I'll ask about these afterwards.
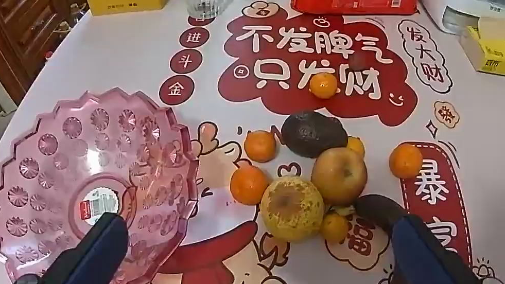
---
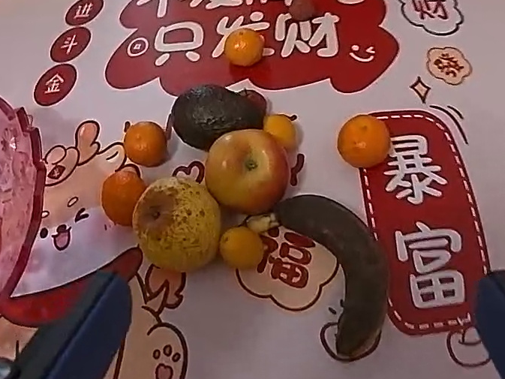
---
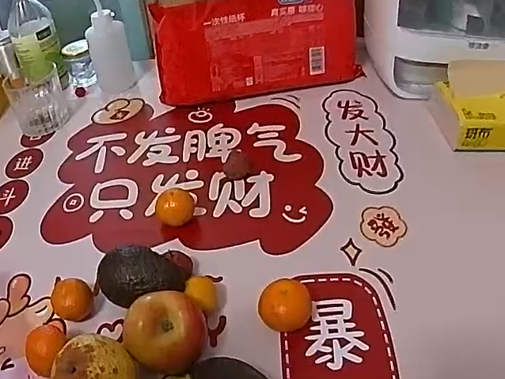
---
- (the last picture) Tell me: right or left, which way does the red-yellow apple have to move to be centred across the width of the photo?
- Right.
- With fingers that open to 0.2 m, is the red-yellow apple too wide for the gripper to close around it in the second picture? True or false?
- False.
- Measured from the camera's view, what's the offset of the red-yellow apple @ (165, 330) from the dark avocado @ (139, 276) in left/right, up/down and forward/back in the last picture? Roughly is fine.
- 0.03 m to the right, then 0.04 m down, then 0.04 m back.
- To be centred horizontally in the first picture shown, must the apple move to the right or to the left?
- Left.
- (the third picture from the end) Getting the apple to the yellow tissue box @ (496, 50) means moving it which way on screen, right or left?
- Right.
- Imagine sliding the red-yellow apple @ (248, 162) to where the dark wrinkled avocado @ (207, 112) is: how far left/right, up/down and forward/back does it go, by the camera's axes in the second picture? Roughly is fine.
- 0.04 m to the left, then 0.04 m up, then 0.03 m forward.
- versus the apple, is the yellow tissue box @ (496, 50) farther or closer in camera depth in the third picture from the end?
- Farther.
